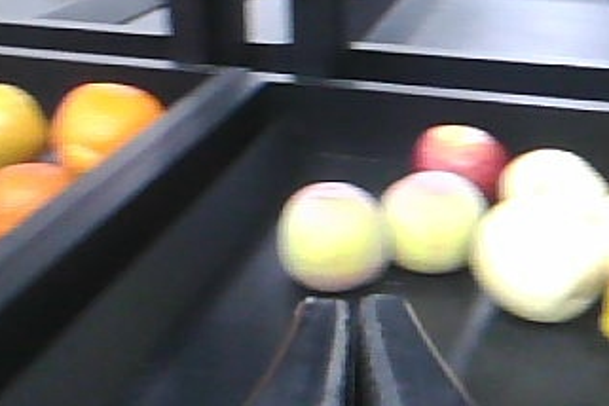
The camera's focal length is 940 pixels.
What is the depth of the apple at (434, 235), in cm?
70.3
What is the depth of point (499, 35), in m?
1.254
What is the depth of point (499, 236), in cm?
62.3
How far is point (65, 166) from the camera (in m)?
0.799
